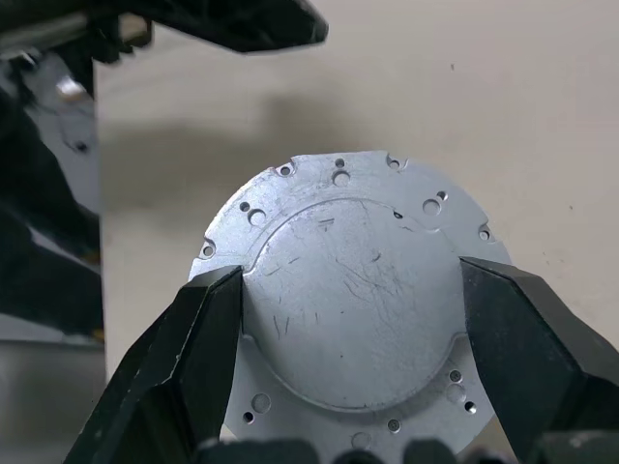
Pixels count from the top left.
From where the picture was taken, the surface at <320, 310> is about 0.096 meters away.
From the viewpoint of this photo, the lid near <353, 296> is 0.097 meters away.
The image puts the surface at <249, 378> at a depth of 0.094 meters.
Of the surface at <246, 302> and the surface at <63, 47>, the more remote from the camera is the surface at <63, 47>.
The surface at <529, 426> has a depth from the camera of 0.069 meters.
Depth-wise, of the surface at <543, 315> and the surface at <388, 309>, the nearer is the surface at <543, 315>.
